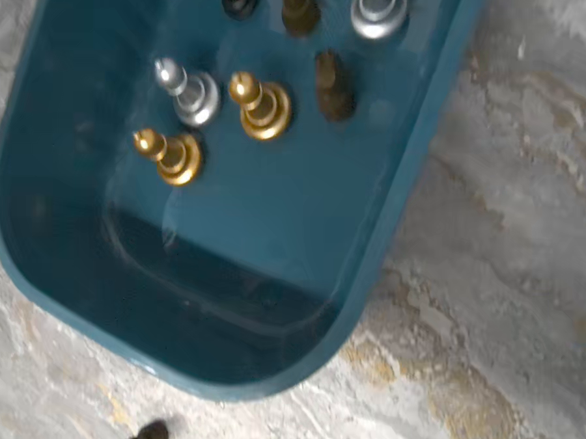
Q1. What distance is point (x=95, y=172) from the camera at (meters)?
A1. 0.227 metres

Q2. I want to know how far point (x=45, y=412) is from the camera. Use meters.
A2. 0.228 metres

Q3. Say how far point (x=456, y=112) is from point (x=45, y=412). Use meters.
A3. 0.256 metres

Q4. Compute the depth of point (x=221, y=374) in camera coordinates. Use meters.
A4. 0.147 metres

